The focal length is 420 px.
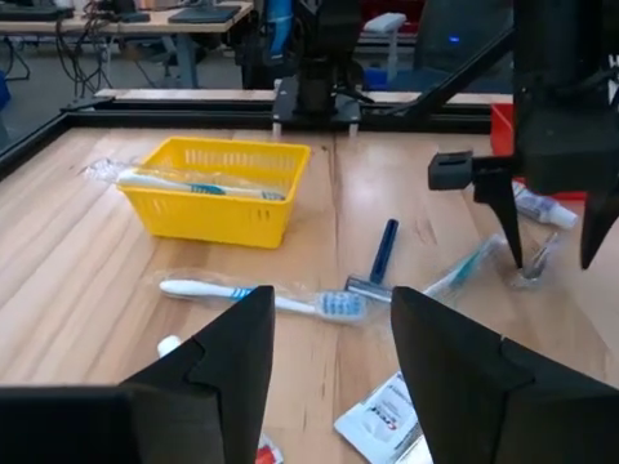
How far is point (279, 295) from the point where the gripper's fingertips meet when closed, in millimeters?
206

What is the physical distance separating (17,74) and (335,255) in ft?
13.702

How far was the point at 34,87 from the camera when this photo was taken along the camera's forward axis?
3.307m

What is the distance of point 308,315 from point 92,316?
159 mm

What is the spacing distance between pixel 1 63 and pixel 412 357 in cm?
433.9

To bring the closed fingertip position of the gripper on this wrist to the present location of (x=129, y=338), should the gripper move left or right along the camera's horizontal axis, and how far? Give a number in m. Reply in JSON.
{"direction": "left", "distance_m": 0.132}

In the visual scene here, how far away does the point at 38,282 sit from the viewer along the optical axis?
12.94 inches

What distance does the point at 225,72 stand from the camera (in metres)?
2.764

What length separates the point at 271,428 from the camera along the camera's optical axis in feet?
0.769

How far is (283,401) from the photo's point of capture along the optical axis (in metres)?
0.249

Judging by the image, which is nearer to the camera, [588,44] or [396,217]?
[588,44]

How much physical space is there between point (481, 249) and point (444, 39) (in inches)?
82.60

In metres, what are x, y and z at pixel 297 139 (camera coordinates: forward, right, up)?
(0.565, -0.017, 0.124)

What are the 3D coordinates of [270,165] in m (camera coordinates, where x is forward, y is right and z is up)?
(0.424, -0.040, 0.067)

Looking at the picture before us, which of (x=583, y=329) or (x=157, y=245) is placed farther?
(x=157, y=245)

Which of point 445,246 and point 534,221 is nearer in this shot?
point 445,246

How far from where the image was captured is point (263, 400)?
3.61 inches

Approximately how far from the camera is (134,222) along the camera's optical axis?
1.313 ft

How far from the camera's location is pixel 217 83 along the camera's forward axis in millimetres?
2610

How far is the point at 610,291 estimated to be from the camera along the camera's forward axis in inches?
13.14

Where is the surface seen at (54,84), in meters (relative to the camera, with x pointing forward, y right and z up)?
(3.338, -2.087, 1.209)

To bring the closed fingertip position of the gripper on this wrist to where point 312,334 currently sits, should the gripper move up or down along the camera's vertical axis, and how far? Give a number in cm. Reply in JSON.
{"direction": "down", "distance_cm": 5.2}

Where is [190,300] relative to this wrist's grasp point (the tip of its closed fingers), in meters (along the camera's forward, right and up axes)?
(0.206, -0.098, -0.033)

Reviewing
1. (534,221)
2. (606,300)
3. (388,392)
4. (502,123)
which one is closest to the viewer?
(388,392)

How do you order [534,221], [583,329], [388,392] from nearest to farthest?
[388,392]
[583,329]
[534,221]

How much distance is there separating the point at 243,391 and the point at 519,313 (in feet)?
0.963

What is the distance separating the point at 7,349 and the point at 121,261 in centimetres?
10.6
